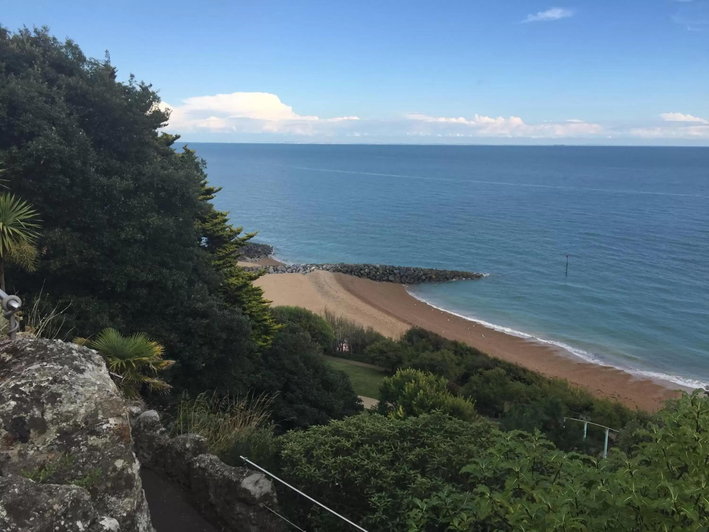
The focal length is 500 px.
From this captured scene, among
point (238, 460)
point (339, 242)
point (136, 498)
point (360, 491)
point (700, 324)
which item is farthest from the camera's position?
point (339, 242)

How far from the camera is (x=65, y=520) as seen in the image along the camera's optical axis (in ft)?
9.52

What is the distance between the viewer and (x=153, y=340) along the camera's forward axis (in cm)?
1150

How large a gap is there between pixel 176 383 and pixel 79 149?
5.95m

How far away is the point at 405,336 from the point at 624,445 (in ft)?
58.1

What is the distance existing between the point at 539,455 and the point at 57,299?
1074 centimetres

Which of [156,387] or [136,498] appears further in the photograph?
[156,387]

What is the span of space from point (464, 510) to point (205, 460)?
285cm

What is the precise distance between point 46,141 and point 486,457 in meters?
10.9

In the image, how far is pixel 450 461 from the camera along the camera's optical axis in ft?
17.0

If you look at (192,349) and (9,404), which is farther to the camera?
(192,349)

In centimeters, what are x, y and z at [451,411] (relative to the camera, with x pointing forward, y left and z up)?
(1198, -235, -349)

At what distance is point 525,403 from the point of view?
16.3 m

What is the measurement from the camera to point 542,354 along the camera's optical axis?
2828cm

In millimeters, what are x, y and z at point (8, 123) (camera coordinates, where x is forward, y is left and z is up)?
(11289, 7843, 3223)

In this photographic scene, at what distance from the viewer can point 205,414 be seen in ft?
26.1

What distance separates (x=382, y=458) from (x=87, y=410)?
2887 millimetres

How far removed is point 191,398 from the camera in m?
11.4

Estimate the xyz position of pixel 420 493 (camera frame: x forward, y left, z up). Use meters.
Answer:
(4.70, -0.63, -2.15)

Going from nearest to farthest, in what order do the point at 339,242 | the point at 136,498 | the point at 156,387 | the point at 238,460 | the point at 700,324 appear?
the point at 136,498 < the point at 238,460 < the point at 156,387 < the point at 700,324 < the point at 339,242

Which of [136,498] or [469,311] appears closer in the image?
[136,498]

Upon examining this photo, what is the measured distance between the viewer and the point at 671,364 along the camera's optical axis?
2697cm

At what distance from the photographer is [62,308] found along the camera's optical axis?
10.8 meters
